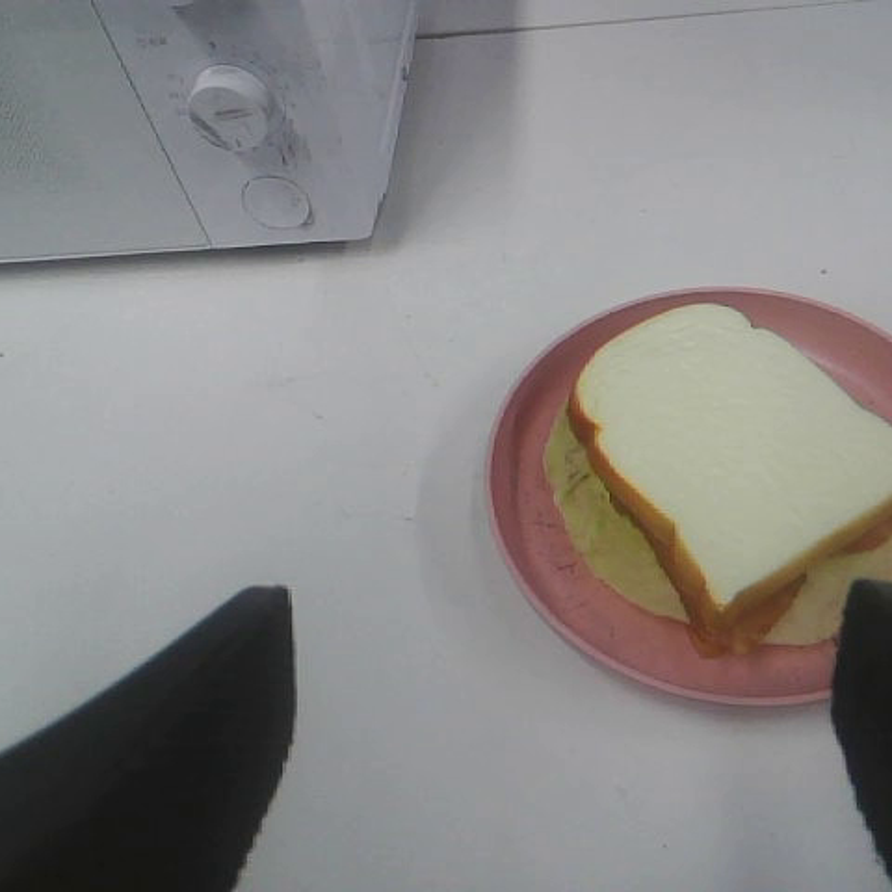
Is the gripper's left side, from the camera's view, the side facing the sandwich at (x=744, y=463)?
No
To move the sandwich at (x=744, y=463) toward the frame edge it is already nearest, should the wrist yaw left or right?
Left
